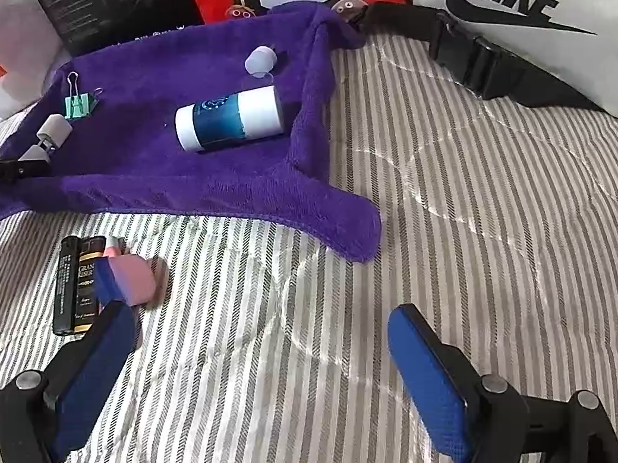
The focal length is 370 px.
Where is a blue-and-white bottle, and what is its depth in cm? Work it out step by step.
Position in the image: (229, 116)
Edges: (222, 98), (234, 146)
Apparent size = sqrt((234 - 222)^2 + (146 - 98)^2) = 49 px
True size: about 3.6 cm
Distance = focal length * true size / apparent size = 370 * 3.6 / 49 = 27.2 cm
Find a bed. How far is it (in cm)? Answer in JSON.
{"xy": [492, 251], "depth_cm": 18.1}
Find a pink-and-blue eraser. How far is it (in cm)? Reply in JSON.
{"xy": [129, 275], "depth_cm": 21.0}
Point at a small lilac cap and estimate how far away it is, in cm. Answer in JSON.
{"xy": [260, 59], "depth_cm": 30.4}
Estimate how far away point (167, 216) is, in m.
0.26
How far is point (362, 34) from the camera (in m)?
0.33
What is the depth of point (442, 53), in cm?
26.4
